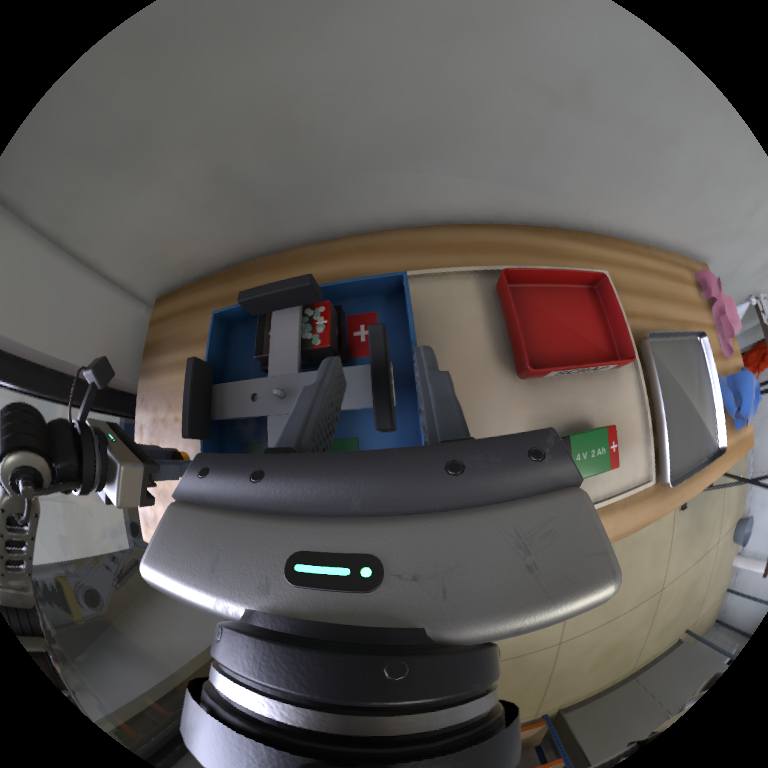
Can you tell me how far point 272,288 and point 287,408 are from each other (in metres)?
0.096

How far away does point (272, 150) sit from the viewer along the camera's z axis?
0.190 meters

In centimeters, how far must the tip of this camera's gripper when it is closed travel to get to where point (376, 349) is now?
2.1

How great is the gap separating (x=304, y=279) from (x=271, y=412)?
0.107 metres

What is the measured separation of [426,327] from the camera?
287 mm

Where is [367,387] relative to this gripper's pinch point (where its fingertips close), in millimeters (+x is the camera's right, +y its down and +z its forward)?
(-9, 13, 43)

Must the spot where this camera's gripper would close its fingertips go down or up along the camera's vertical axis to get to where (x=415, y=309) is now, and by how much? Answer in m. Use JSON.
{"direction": "up", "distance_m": 0.074}

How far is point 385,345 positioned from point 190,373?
6.52 inches

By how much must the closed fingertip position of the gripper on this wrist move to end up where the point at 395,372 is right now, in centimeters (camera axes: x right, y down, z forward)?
(1.3, 0.0, 9.2)

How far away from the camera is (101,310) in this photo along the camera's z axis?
27.7 cm

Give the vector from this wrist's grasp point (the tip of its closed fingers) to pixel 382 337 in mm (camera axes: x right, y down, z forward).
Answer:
(2, -20, 19)

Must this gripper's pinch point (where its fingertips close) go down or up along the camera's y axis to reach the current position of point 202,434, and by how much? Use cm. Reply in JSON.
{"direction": "down", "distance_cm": 5.3}

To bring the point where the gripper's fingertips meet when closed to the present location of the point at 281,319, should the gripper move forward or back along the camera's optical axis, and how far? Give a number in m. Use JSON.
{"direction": "forward", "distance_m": 0.066}

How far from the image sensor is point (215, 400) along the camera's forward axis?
209 millimetres

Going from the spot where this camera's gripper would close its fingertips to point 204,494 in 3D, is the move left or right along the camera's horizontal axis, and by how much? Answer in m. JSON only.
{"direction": "left", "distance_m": 0.046}

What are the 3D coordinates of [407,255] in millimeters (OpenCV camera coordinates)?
(30, -167, 321)

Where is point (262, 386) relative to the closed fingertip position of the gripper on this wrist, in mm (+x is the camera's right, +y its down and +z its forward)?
(-97, 12, 54)

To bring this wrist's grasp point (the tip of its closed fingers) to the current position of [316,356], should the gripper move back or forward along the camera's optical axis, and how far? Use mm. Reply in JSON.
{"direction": "forward", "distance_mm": 86}

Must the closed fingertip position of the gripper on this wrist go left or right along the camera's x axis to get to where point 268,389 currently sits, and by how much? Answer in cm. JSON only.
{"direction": "left", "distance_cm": 9.1}

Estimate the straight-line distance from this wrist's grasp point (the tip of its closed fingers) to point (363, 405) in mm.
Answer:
49
